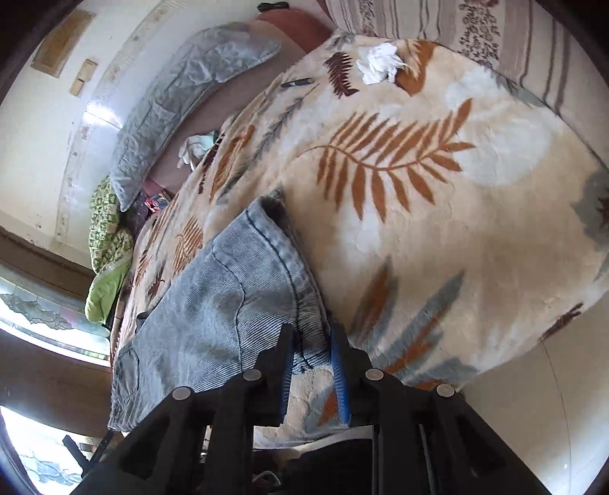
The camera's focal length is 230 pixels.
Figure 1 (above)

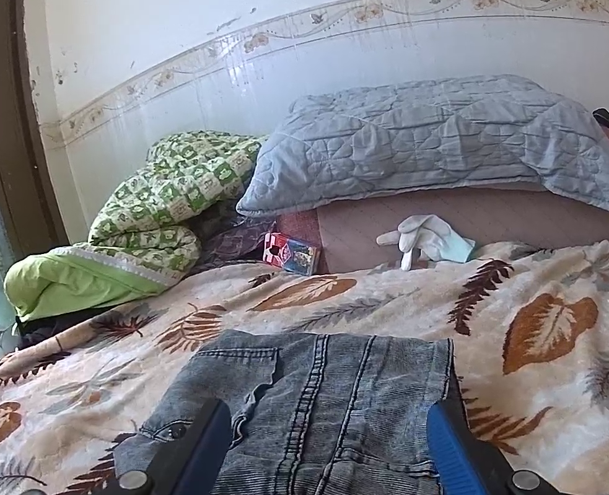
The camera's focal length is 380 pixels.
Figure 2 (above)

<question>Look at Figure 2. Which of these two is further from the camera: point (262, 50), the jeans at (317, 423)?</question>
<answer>point (262, 50)</answer>
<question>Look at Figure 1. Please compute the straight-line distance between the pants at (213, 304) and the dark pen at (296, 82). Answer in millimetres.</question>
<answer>422 mm</answer>
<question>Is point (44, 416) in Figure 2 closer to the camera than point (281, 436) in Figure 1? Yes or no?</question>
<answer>no</answer>
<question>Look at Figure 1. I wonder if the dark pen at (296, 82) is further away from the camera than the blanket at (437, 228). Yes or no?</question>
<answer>yes</answer>
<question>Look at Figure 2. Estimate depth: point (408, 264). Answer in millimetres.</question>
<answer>620 mm</answer>
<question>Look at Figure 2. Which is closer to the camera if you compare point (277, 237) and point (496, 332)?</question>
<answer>point (496, 332)</answer>
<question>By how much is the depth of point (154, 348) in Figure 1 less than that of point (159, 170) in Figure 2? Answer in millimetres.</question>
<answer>515 mm</answer>
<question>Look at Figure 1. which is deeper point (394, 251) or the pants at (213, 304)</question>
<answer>the pants at (213, 304)</answer>
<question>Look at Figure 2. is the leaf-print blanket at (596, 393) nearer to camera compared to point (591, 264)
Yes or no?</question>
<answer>yes</answer>
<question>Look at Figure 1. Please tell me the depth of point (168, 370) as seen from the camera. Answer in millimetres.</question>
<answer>252 mm</answer>
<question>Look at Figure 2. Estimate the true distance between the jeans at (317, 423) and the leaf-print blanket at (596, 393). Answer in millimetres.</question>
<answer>221 mm</answer>
